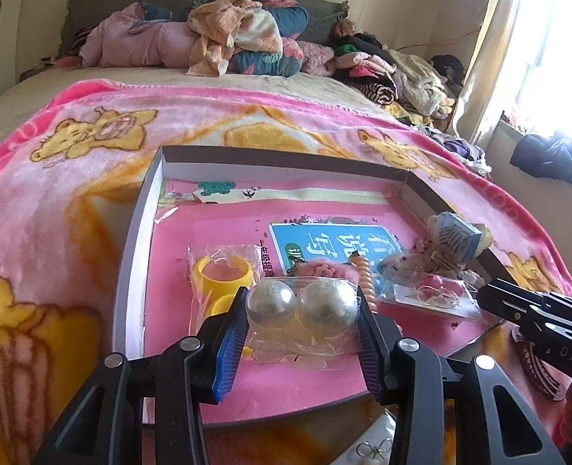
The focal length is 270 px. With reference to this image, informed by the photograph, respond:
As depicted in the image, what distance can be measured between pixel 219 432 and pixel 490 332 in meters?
0.229

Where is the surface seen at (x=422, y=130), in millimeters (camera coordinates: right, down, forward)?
(831, -628, 1386)

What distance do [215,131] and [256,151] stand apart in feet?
0.472

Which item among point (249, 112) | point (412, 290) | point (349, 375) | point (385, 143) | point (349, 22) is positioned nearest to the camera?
point (349, 375)

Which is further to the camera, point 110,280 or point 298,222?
point 298,222

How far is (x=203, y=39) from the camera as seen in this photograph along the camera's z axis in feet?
2.657

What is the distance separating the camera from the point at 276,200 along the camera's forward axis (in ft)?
0.828

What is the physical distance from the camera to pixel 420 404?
1.90 inches

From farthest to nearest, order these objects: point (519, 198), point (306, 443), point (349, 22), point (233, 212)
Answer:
point (349, 22)
point (519, 198)
point (233, 212)
point (306, 443)

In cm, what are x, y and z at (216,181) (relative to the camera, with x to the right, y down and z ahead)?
(-7.0, -5.1, 25.6)

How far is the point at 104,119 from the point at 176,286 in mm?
367

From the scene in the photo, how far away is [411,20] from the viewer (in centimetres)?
163.6

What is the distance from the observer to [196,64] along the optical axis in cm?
83.7

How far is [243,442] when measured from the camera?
0.317ft

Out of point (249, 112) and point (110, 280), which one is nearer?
point (110, 280)

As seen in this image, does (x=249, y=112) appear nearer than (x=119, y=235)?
No

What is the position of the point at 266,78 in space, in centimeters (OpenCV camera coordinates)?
(-8.4, -61.2, 92.7)

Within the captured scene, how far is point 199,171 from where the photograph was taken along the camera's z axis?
0.805ft

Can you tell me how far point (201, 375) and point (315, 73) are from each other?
5.387ft

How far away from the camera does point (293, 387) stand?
123 mm

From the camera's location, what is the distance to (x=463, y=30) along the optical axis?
128.4cm

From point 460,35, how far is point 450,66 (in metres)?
0.328

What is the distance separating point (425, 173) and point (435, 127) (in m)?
1.452
